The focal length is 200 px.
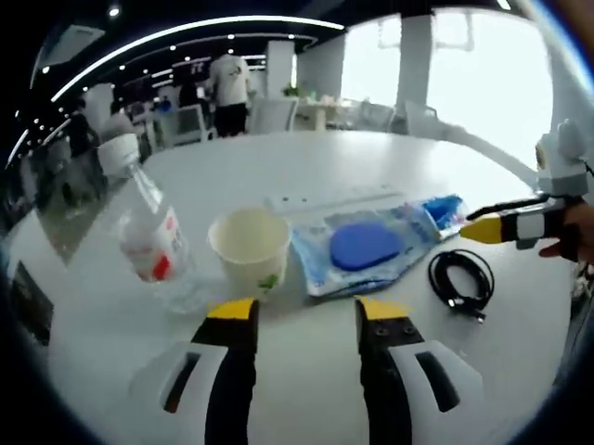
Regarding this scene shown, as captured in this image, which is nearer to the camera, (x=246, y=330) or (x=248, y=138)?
(x=246, y=330)

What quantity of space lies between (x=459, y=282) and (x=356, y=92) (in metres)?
4.032

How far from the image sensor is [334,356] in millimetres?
142

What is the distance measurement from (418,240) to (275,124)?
1434 mm

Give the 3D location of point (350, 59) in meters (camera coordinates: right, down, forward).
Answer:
(0.936, -3.232, 2.998)

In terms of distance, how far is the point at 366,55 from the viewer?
259.6 cm

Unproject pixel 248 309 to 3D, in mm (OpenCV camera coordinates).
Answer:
(-30, 49, 94)

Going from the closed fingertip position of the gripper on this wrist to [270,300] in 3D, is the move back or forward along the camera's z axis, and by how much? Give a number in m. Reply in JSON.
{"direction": "forward", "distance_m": 0.061}

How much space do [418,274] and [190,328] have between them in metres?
0.271

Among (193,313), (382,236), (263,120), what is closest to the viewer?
(193,313)

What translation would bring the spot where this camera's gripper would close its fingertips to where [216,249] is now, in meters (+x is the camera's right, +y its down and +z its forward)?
(-0.068, -0.025, 0.021)

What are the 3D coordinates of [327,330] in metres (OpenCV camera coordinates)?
(0.021, 0.107, 0.164)

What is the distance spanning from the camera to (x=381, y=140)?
80.6 centimetres

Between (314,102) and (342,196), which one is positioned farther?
(314,102)

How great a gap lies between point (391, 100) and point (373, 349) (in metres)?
3.447

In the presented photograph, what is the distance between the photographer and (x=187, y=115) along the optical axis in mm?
1541

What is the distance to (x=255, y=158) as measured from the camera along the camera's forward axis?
1.726 ft

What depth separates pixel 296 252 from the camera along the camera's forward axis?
0.799 feet

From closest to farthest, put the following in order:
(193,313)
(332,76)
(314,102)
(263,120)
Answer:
(193,313) → (263,120) → (314,102) → (332,76)

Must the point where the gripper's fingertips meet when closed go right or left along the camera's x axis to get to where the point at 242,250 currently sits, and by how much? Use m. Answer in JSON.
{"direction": "left", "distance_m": 0.056}

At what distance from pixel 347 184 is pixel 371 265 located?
0.224 metres

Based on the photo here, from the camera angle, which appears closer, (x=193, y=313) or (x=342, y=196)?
(x=193, y=313)

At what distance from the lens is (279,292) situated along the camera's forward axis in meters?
0.197

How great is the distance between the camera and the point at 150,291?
6.82 inches

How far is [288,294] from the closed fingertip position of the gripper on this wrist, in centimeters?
8.0

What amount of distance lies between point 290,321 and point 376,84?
3726mm

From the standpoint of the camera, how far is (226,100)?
5.920 feet
